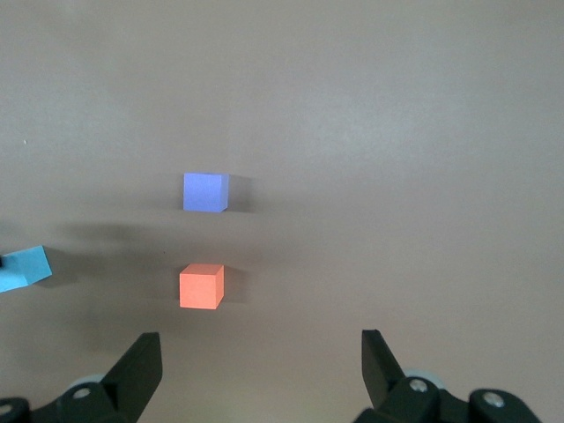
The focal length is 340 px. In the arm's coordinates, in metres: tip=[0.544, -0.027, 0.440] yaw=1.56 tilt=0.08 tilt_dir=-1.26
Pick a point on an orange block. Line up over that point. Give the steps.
Orange block: at (200, 285)
Where the gripper would land: (295, 211)
Gap right in the picture ~ -0.157 m
Gap up in the picture ~ -0.118 m
Picture right, in the arm's axes = (cos(yaw), sin(yaw)) = (cos(1.56), sin(1.56)) = (0.011, 1.000)
Picture up, in the arm's axes = (-sin(yaw), cos(yaw)) = (-1.000, 0.011)
Move = gap right * picture right + gap up * picture up = -0.157 * (0.011, 1.000) + (-0.118) * (-1.000, 0.011) = (0.116, -0.158) m
Goal = tip + move = (0.544, -0.027) + (0.116, -0.158) = (0.660, -0.185) m
Length of the move = sqrt(0.116**2 + (-0.158)**2) = 0.196 m
Already lined up (within 0.02 m)? 0.196 >= 0.02, so no
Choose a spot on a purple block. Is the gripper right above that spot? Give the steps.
Purple block: at (205, 192)
Where the gripper would land: (295, 211)
Gap right in the picture ~ -0.139 m
Gap up in the picture ~ 0.038 m
Picture right, in the arm's axes = (cos(yaw), sin(yaw)) = (cos(1.56), sin(1.56)) = (0.011, 1.000)
Picture up, in the arm's axes = (-sin(yaw), cos(yaw)) = (-1.000, 0.011)
Move = gap right * picture right + gap up * picture up = -0.139 * (0.011, 1.000) + 0.038 * (-1.000, 0.011) = (-0.040, -0.139) m
Goal = tip + move = (0.544, -0.027) + (-0.040, -0.139) = (0.504, -0.166) m
Length of the move = sqrt((-0.040)**2 + (-0.139)**2) = 0.145 m
Lined up (within 0.02 m)? 0.145 >= 0.02, so no
